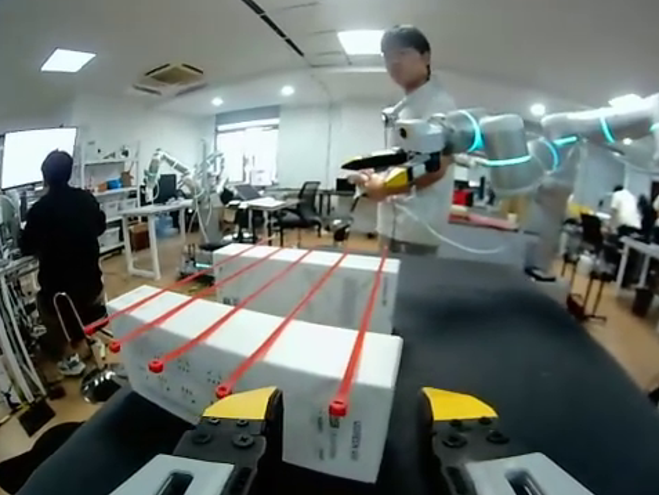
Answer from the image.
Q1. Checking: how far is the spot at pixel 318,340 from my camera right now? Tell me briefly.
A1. Close to 199 millimeters.

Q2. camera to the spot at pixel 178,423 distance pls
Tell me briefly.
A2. 223 millimeters, roughly.

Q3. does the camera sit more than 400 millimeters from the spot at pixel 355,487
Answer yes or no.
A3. no

